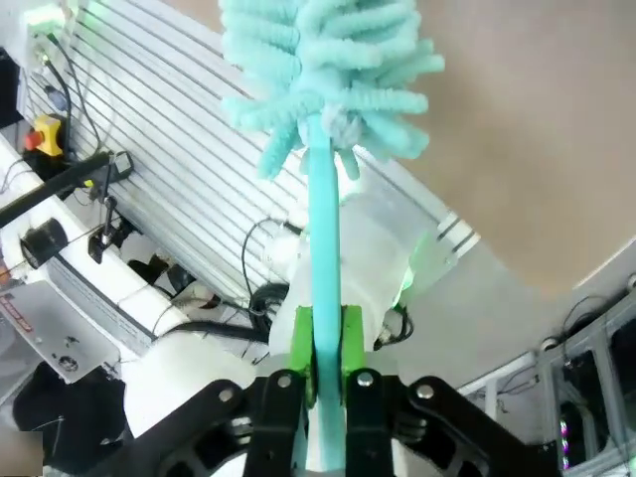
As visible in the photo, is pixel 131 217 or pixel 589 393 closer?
pixel 131 217

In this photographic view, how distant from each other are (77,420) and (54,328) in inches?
25.16

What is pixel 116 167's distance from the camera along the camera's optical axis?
60.4 centimetres

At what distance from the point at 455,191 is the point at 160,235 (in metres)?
0.601

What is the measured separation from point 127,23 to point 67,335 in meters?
0.769

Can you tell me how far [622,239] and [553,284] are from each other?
0.303 feet

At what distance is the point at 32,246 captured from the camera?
24.11 inches

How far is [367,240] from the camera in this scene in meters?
0.439

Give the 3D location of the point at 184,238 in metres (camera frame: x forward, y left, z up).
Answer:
(0.683, 0.265, 0.015)

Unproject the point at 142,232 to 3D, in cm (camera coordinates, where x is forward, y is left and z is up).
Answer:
(72.1, 38.2, 3.0)

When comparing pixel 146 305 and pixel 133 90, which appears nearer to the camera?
pixel 133 90

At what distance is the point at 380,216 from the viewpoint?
1.586 feet

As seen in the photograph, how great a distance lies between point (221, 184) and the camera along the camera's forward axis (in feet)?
1.919

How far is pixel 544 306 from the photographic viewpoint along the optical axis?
1.246 m

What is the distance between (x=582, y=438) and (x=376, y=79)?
6.223 feet

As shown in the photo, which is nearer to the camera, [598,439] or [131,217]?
[131,217]

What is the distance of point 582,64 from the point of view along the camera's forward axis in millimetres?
211

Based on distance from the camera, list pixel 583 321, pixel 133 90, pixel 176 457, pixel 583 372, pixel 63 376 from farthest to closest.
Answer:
pixel 583 321, pixel 583 372, pixel 63 376, pixel 133 90, pixel 176 457

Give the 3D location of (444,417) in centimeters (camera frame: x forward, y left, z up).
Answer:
(8.2, -3.3, -4.5)

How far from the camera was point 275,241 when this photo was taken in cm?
56.9

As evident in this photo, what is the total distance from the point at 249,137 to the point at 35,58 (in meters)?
0.529

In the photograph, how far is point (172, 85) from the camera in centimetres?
51.6

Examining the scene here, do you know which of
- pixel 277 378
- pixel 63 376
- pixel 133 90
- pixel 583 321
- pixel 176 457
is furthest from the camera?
pixel 583 321
